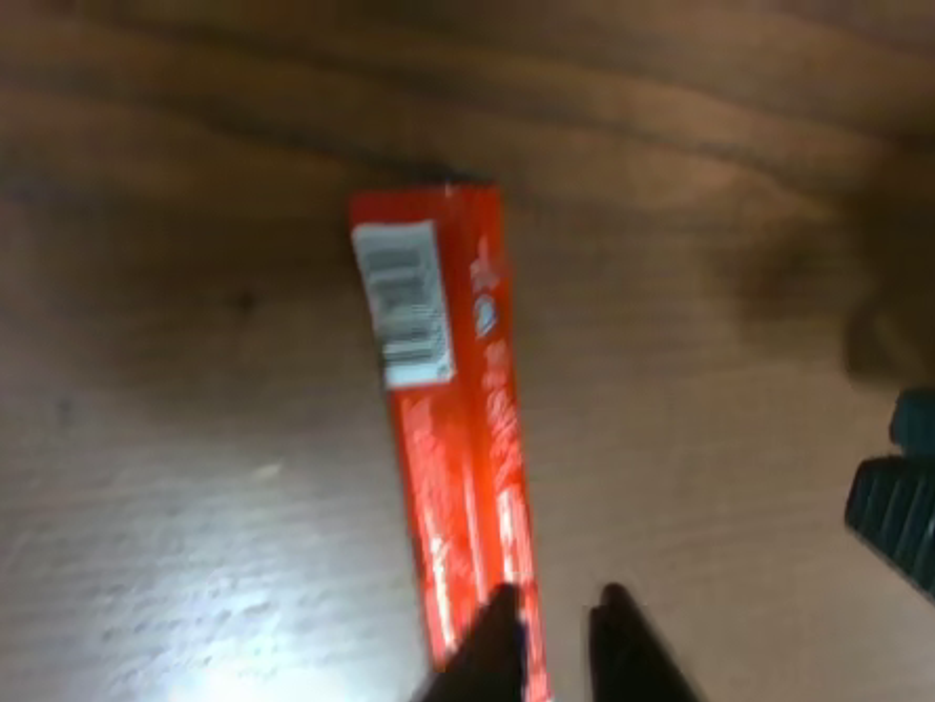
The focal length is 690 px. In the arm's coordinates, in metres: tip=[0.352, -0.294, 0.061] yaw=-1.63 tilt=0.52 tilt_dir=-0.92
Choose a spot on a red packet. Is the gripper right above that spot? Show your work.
Red packet: pixel (452, 423)
Where the gripper would land: (442, 504)
Gap right in the image ≈ 0.002 m
Gap up in the image ≈ 0.018 m
Image right, in the arm's axes = (cos(yaw), sin(yaw)) = (cos(-1.63), sin(-1.63)) = (-0.059, -0.998)
Image up, in the arm's axes = (-sin(yaw), cos(yaw)) = (0.998, -0.059)
Move = gap right · image right + gap up · image up = 0.002 · (-0.059, -0.998) + 0.018 · (0.998, -0.059) = (0.018, -0.003) m
Target = tip + move = (0.352, -0.294) + (0.018, -0.003) = (0.370, -0.297) m
Length of the move = √(0.018² + (-0.003)²) = 0.018 m
Lined up (within 0.02 m)? 0.018 < 0.02, so yes
